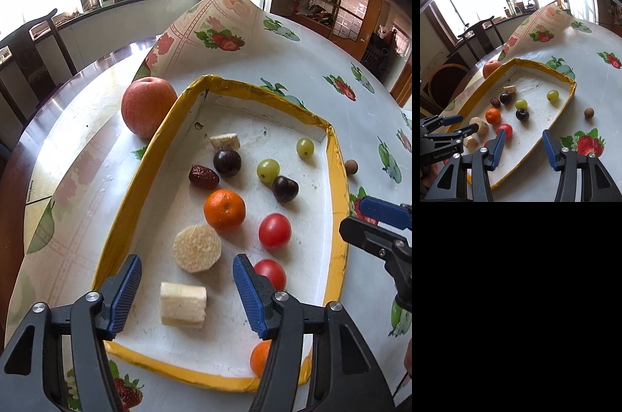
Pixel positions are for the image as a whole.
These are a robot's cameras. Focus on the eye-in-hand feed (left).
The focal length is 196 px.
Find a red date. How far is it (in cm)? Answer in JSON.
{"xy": [203, 177], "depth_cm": 18.0}
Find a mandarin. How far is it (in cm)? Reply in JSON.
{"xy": [223, 209], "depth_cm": 15.6}
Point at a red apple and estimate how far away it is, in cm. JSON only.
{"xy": [147, 106], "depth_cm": 17.8}
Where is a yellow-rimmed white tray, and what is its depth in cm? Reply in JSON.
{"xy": [146, 165], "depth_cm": 15.4}
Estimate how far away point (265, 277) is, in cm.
8.8
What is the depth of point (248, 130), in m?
0.223
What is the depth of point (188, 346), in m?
0.135
